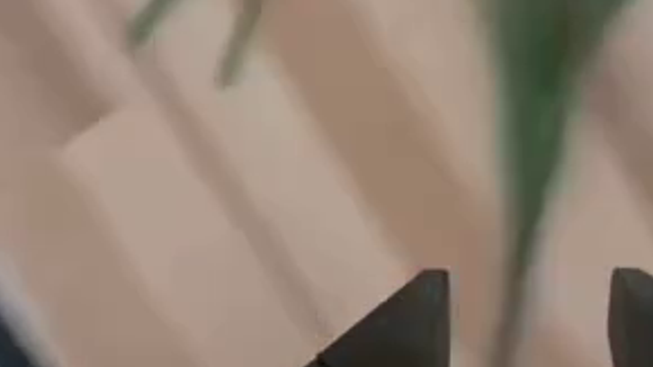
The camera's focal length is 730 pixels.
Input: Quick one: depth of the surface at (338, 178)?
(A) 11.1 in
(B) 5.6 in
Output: A
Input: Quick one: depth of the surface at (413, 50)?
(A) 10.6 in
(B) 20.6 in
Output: A
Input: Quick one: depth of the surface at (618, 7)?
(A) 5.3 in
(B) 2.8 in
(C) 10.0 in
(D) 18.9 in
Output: C
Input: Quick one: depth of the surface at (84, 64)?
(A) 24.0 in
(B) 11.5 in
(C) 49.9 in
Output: B
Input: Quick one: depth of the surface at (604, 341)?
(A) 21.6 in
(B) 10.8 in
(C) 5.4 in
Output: B
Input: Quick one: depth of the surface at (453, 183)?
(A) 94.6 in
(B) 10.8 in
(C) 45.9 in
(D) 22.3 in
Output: B
